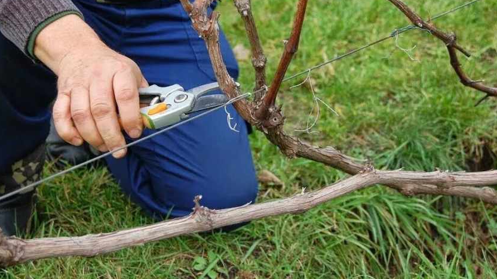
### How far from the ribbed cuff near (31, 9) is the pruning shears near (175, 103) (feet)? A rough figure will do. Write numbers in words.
one foot

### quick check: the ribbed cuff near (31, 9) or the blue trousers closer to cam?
the ribbed cuff

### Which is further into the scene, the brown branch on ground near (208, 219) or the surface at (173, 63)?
the surface at (173, 63)

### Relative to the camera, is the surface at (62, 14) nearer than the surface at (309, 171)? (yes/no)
yes

